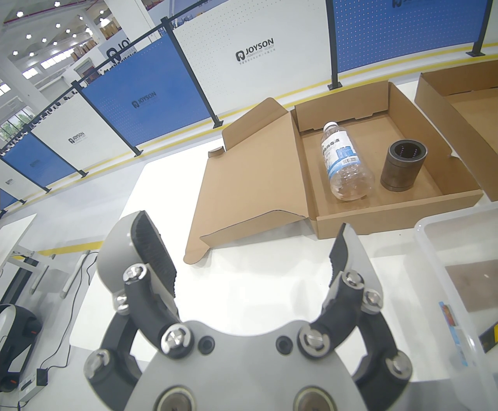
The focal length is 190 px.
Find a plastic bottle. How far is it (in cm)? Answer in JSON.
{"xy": [342, 164], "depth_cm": 30.1}
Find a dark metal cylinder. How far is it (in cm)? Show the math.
Pixel: (402, 165)
Endpoints: (390, 190), (412, 140)
Apparent span = √((412 − 390)² + (190 − 140)²) = 55 px
True span ≈ 8.3 cm
Distance = focal length × true span ÷ apparent span = 190 × 8.3 ÷ 55 = 28.7 cm
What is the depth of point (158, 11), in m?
2.117
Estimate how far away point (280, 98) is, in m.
2.217
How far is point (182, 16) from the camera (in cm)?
167.5
